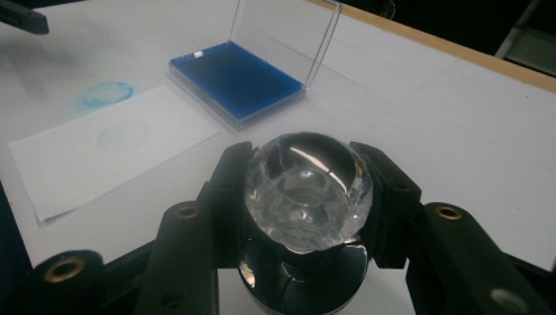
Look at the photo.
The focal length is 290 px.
Operator: Camera-to-pixel (488, 116) range? I need it in mm. Digits only.
Robot: 304
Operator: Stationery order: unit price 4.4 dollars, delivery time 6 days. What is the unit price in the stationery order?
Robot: 4.4 dollars
Operator: What depth would a depth sensor at the camera report for pixel (501, 284)? I need it in mm. Digits only.
Robot: 48
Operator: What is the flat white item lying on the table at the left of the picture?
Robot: A sheet of paper
Operator: Of the two, pixel (281, 33) and pixel (76, 33), which is closest to the camera?
Robot: pixel (281, 33)
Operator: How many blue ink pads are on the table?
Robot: One
Operator: Estimate how far from the lens the spot at (306, 190) is. I need it in mm. Digits only.
Robot: 81
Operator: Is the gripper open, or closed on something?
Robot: Closed on something
